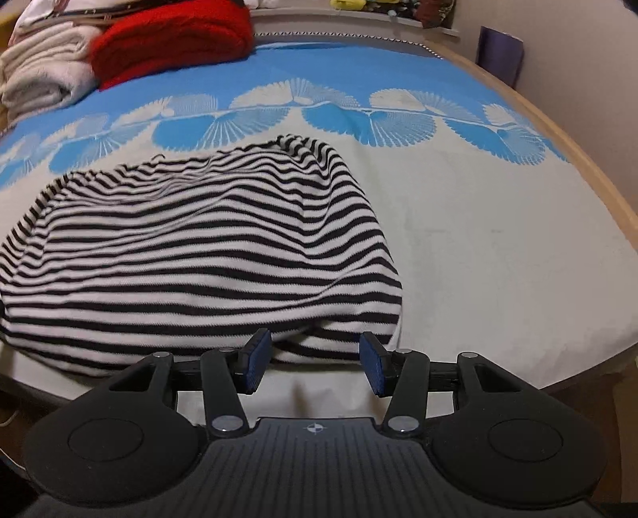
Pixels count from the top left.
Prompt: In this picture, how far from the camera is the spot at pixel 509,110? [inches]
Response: It's about 24.4 inches away.

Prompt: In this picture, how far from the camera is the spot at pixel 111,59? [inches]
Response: It's about 25.2 inches away.

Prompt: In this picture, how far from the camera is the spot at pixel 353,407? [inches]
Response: It's about 8.2 inches away.

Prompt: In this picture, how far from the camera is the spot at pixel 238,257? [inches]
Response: It's about 8.8 inches away.

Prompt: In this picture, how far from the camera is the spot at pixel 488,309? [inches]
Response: It's about 10.3 inches away.

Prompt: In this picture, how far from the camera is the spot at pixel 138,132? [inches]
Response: It's about 18.9 inches away.

